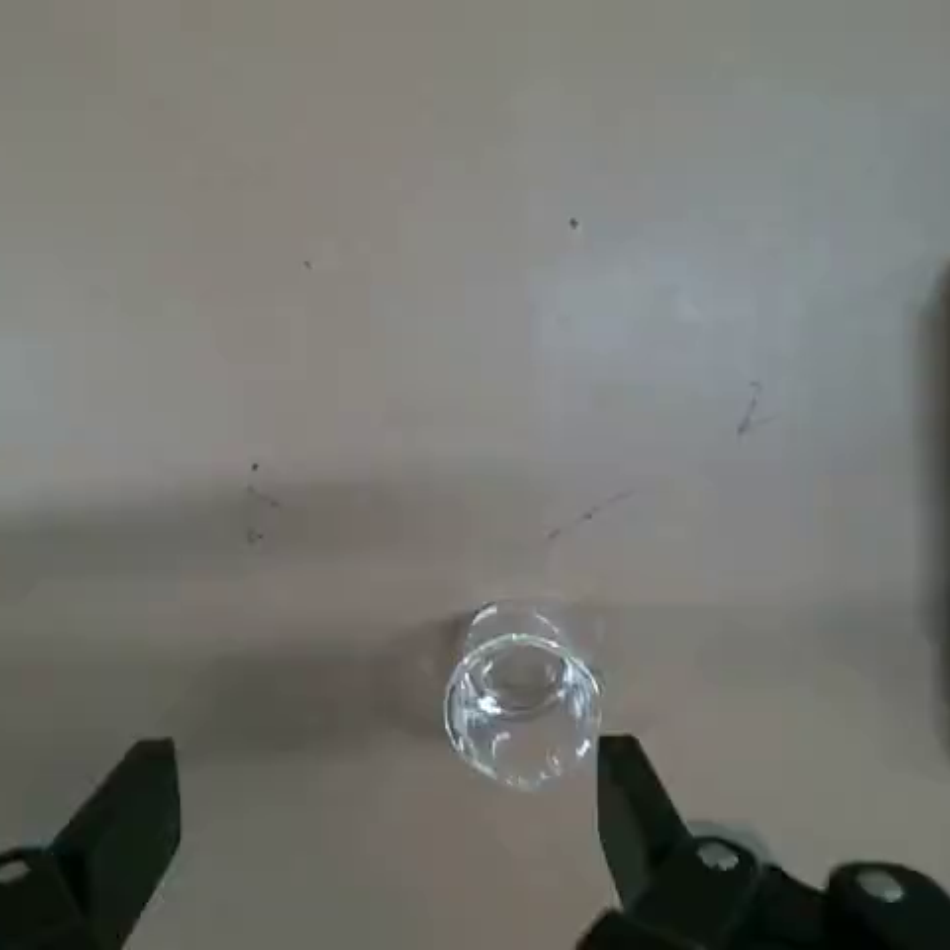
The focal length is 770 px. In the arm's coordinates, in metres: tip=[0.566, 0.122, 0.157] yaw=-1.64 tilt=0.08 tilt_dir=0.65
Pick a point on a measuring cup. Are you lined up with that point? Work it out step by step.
Measuring cup: at (521, 691)
Going straight down, the gripper lands at: (435, 593)
Gap right in the picture ≈ 0.034 m
Gap up in the picture ≈ -0.039 m
Picture right, in the arm's axes = (cos(yaw), sin(yaw)) = (cos(-1.64), sin(-1.64)) = (-0.069, -0.998)
Picture up, in the arm's axes = (-sin(yaw), cos(yaw)) = (0.998, -0.069)
Move = gap right × picture right + gap up × picture up = 0.034 × (-0.069, -0.998) + (-0.039) × (0.998, -0.069) = (-0.041, -0.031) m
Goal = tip + move = (0.566, 0.122) + (-0.041, -0.031) = (0.525, 0.091) m
Length of the move = √((-0.041)² + (-0.031)²) = 0.051 m
Lined up (within 0.02 m)? 0.051 ≥ 0.02, so no
